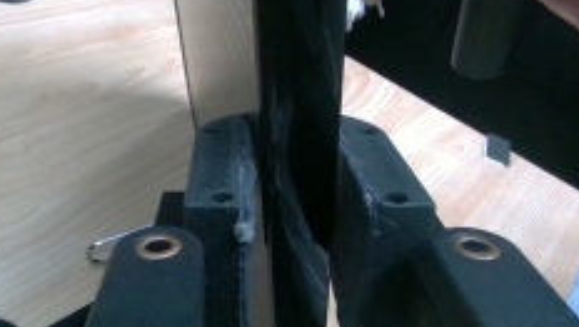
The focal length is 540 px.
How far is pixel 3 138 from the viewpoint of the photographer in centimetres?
32.9

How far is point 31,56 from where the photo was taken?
0.408 m

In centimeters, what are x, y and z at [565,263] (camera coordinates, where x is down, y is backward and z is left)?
(7.1, -40.8, -19.4)

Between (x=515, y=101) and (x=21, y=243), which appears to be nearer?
(x=21, y=243)

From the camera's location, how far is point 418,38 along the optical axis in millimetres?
1316

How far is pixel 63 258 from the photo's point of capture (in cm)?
27.5

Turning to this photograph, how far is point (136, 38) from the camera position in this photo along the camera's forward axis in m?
0.479

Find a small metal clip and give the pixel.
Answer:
(98, 248)

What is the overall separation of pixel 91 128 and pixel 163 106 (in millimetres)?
65

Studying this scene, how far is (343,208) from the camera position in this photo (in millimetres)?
89

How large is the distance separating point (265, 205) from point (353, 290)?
0.75 inches

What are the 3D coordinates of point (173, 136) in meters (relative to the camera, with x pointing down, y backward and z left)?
(-0.020, -0.384, 0.084)

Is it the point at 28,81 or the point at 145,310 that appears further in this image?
the point at 28,81

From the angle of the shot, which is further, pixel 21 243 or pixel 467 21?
pixel 21 243

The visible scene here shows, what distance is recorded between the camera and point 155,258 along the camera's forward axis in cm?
7.0

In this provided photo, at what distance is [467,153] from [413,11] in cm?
89.5

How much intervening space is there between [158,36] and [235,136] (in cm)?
42.3

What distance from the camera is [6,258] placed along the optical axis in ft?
0.863
